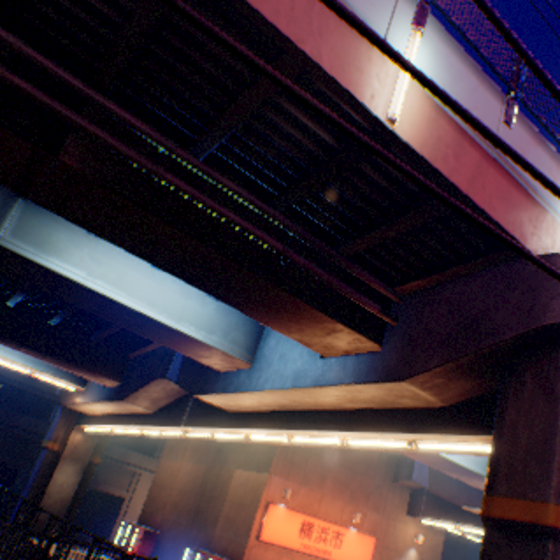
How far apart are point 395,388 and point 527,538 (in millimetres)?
4087

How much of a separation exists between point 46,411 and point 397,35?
42.5 metres

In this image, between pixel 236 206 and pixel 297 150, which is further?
pixel 236 206

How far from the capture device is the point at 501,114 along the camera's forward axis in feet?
32.8

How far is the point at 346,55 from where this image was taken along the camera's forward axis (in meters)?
8.01

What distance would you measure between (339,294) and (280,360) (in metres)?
4.26

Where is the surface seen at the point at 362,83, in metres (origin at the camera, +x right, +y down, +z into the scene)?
(1.21, -2.79, 8.09)

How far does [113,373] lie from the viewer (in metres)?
25.4

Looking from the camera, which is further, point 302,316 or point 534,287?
point 302,316

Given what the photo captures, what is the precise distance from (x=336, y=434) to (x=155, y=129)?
881 cm

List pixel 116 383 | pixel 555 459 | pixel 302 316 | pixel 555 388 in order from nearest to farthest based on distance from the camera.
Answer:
pixel 555 459 → pixel 555 388 → pixel 302 316 → pixel 116 383

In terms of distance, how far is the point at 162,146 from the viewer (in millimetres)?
9707

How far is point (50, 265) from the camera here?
13952 millimetres

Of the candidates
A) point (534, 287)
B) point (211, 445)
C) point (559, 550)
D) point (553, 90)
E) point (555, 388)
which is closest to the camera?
point (553, 90)

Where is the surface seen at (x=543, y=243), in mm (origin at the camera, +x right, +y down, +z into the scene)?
(4938, -681, 10123)

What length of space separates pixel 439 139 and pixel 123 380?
2020cm

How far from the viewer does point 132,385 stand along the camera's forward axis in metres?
24.2

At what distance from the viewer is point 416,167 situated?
9279 millimetres

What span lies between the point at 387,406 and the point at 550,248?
5.22 m

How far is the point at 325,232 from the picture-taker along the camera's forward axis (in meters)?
11.7

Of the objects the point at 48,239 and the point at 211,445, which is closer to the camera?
the point at 48,239

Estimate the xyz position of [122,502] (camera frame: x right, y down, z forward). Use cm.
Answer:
(-1248, 1795, 4556)

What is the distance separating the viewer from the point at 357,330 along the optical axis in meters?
11.7
